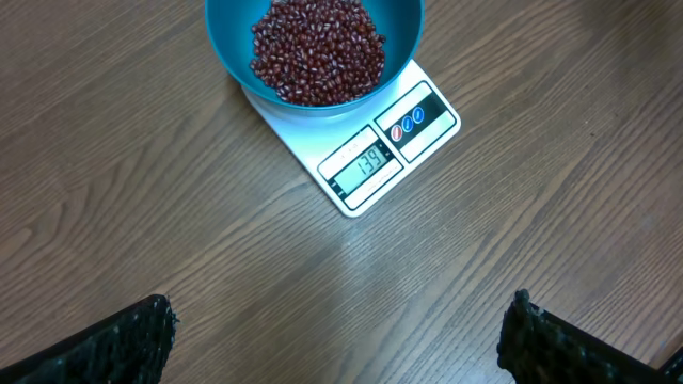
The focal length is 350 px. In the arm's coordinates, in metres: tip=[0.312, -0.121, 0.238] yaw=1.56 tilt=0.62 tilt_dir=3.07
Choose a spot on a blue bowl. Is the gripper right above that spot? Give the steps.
Blue bowl: at (397, 15)
Going straight down, the gripper lands at: (332, 268)
Error right in the picture: about 0.055 m
Error up in the picture: about 0.223 m
Picture right, in the arm's axes = (cos(yaw), sin(yaw)) = (cos(1.56), sin(1.56)) = (0.011, 1.000)
Picture up, in the arm's axes = (-sin(yaw), cos(yaw)) = (-1.000, 0.011)
Move = error right * picture right + error up * picture up = 0.055 * (0.011, 1.000) + 0.223 * (-1.000, 0.011) = (-0.222, 0.057) m
Target = tip + move = (0.312, -0.121) + (-0.222, 0.057) = (0.090, -0.064) m
Distance to move = sqrt((-0.222)^2 + 0.057^2) = 0.229 m
Lined up (within 0.02 m)? 0.229 >= 0.02, so no
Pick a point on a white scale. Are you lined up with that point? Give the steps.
White scale: at (359, 147)
Going straight down, the gripper lands at: (332, 268)
Error right in the picture: about 0.025 m
Error up in the picture: about 0.115 m
Picture right, in the arm's axes = (cos(yaw), sin(yaw)) = (cos(1.56), sin(1.56)) = (0.011, 1.000)
Picture up, in the arm's axes = (-sin(yaw), cos(yaw)) = (-1.000, 0.011)
Move = error right * picture right + error up * picture up = 0.025 * (0.011, 1.000) + 0.115 * (-1.000, 0.011) = (-0.115, 0.026) m
Target = tip + move = (0.312, -0.121) + (-0.115, 0.026) = (0.197, -0.095) m
Distance to move = sqrt((-0.115)^2 + 0.026^2) = 0.118 m
Lined up (within 0.02 m)? 0.118 >= 0.02, so no
